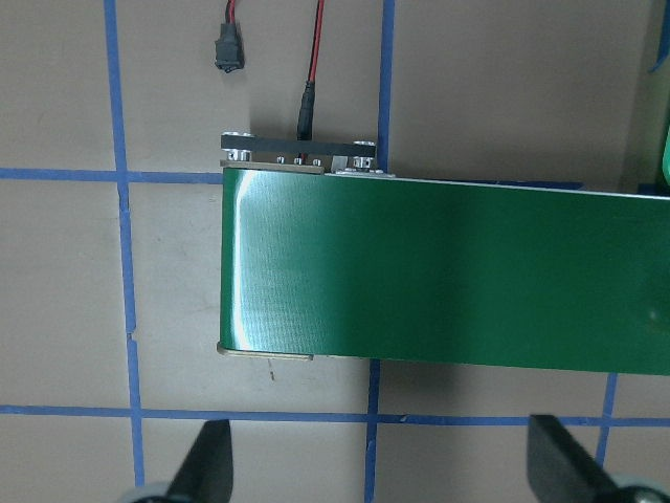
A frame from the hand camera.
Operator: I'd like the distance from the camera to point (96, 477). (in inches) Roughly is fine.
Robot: Approx. 20 in
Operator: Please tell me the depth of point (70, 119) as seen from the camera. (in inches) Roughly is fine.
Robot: Approx. 17 in
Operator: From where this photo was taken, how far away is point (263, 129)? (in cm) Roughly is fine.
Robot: Approx. 44 cm
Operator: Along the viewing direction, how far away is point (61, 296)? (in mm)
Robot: Approx. 473 mm
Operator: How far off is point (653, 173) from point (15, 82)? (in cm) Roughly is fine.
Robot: Approx. 59 cm
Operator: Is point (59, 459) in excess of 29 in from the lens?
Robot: No
